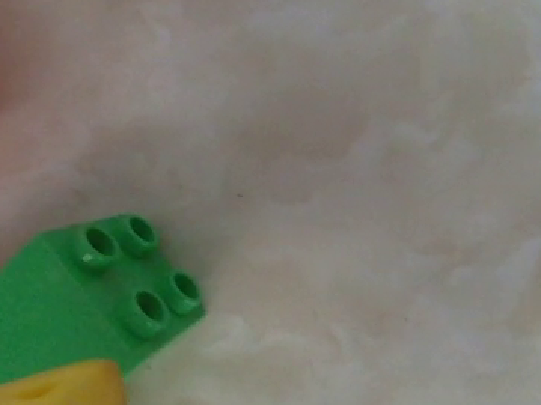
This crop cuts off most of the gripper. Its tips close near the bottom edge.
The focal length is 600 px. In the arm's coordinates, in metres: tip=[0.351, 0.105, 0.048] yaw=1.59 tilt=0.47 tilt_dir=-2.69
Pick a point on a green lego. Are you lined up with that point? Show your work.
Green lego: pixel (91, 292)
Spot straight below the gripper: (380, 321)
Error right in the picture ≈ -0.051 m
Error up in the picture ≈ 0.011 m
Picture right, in the arm's axes = (cos(yaw), sin(yaw)) = (cos(1.59), sin(1.59)) = (-0.019, 1.000)
Picture up, in the arm's axes = (-sin(yaw), cos(yaw)) = (-1.000, -0.019)
Move = error right × picture right + error up × picture up = -0.051 × (-0.019, 1.000) + 0.011 × (-1.000, -0.019) = (-0.010, -0.051) m
Target = tip + move = (0.351, 0.105) + (-0.010, -0.051) = (0.341, 0.054) m
Length of the move = √((-0.010)² + (-0.051)²) = 0.052 m
Lined up (within 0.02 m)? 0.052 ≥ 0.02, so no
